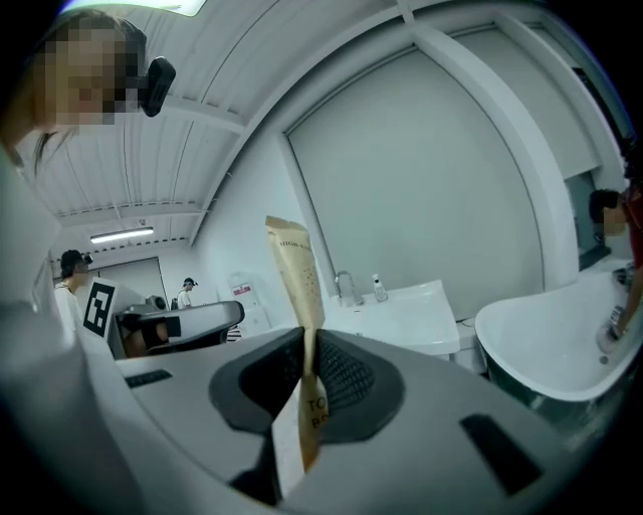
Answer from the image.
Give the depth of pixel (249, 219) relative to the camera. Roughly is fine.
The camera is 1.6 meters from pixel (249, 219).
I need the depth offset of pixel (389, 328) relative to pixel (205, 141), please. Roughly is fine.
Just about -0.7 meters.
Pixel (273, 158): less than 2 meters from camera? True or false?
true
